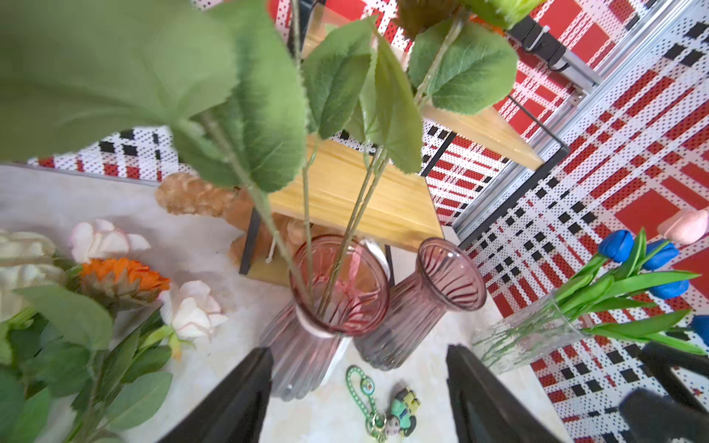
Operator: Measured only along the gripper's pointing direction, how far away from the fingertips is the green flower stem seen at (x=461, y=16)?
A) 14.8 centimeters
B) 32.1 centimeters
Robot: A
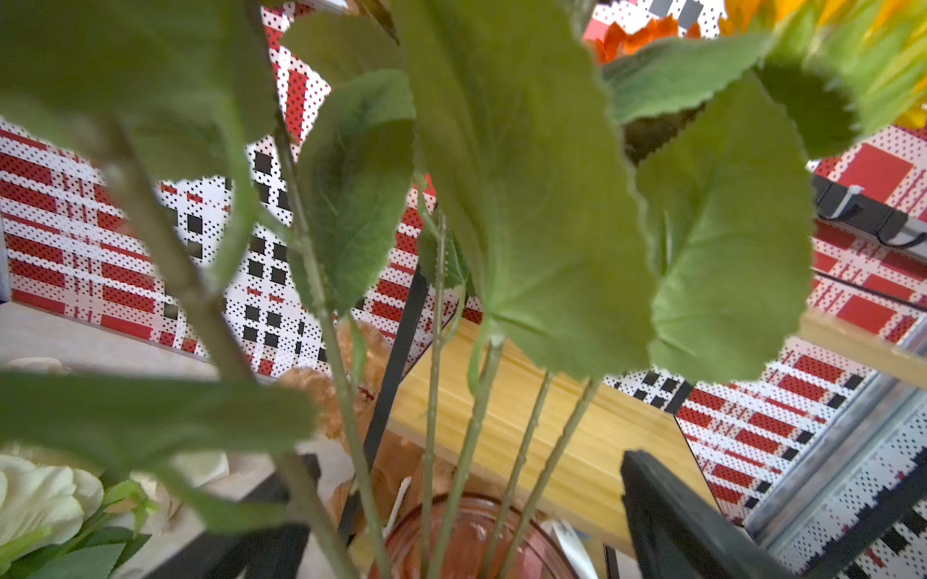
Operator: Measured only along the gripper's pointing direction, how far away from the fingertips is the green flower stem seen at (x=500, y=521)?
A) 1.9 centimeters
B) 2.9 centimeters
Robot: B
